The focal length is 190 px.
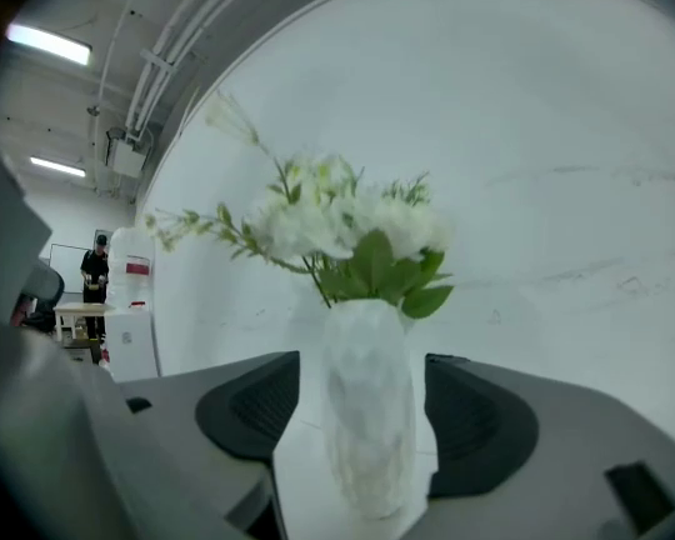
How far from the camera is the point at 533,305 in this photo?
0.13 meters

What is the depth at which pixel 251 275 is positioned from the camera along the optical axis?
1.117 ft

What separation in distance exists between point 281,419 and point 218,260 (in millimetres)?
443

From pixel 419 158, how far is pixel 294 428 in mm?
435

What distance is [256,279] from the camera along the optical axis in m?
0.33

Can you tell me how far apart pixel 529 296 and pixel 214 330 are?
1.869 ft

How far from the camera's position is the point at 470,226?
166 mm

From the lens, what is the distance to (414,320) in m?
0.19

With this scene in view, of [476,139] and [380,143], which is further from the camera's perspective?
[380,143]

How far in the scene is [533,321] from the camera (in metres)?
0.12

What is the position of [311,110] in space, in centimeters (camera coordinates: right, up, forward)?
(-5.9, 31.4, 30.7)

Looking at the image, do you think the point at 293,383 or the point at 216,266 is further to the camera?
the point at 216,266

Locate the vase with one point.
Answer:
(368, 408)

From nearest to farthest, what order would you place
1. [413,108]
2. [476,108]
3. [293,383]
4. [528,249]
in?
[293,383]
[528,249]
[476,108]
[413,108]

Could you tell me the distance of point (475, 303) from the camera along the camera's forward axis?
0.520 feet

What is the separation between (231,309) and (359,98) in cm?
46.6

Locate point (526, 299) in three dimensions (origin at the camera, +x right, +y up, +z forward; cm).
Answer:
(18.3, -3.1, 13.1)

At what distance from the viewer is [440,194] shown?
184mm
